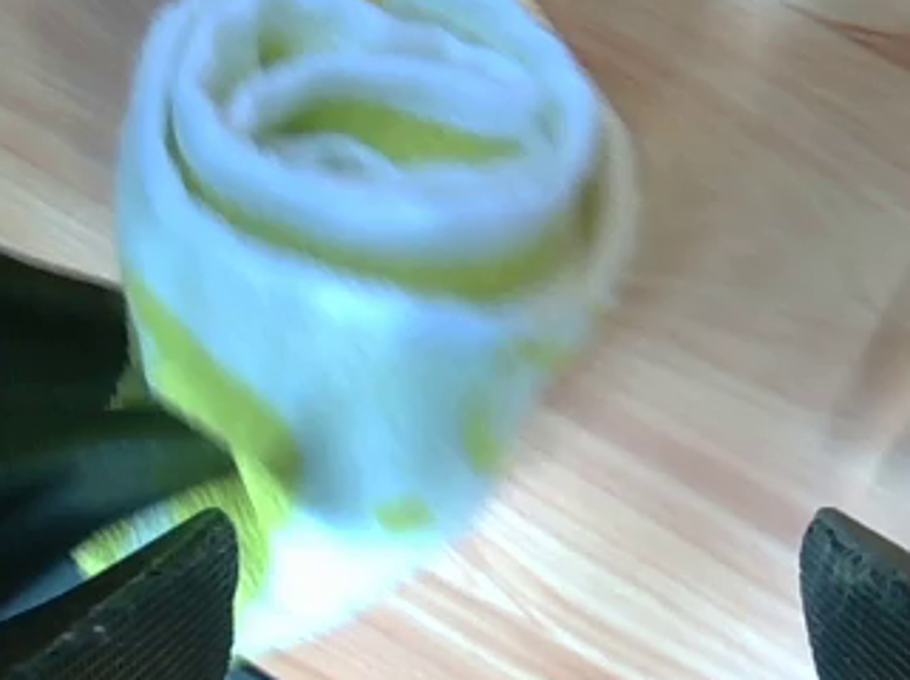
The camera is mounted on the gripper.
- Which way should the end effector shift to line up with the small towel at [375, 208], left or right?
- left
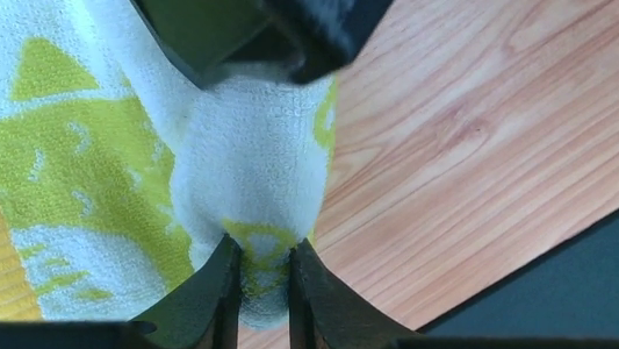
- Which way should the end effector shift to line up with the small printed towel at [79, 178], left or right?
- left
